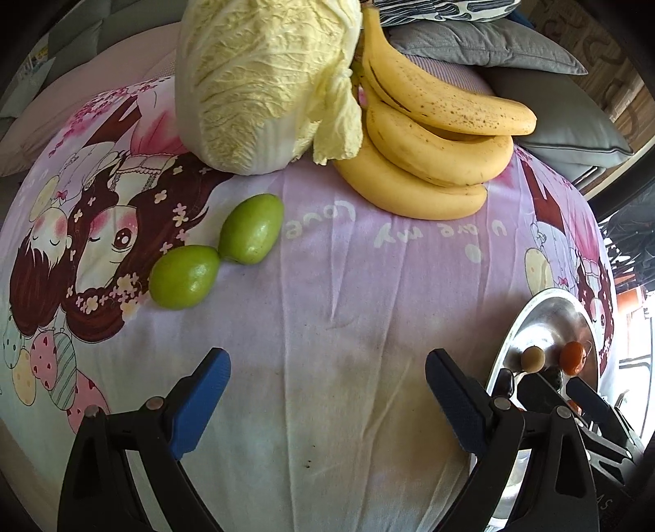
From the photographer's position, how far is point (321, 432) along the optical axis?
145 millimetres

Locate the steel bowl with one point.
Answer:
(544, 310)

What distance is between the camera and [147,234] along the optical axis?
6.52 inches

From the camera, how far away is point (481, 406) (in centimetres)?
6.6

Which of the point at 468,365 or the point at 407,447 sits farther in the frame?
the point at 468,365

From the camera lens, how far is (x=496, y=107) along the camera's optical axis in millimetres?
126

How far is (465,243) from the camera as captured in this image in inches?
7.76

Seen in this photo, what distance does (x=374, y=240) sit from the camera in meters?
0.187

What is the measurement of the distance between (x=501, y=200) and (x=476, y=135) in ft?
0.330

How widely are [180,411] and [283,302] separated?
0.108 meters

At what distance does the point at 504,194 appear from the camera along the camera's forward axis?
0.753ft

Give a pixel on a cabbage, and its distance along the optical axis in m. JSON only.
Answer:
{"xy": [262, 82], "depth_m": 0.088}

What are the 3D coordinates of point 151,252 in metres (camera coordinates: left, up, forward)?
(0.139, 0.023, 0.163)

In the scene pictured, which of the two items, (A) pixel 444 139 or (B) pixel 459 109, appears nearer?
(B) pixel 459 109

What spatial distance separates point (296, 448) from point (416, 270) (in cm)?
15.4

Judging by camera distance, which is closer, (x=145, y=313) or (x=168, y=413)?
(x=168, y=413)

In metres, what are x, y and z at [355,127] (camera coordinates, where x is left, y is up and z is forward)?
(-0.015, 0.080, 0.112)

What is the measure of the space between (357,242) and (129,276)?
18.5cm

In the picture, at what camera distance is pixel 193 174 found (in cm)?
18.5

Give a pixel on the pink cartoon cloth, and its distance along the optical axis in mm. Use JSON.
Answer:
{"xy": [327, 307], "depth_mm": 168}
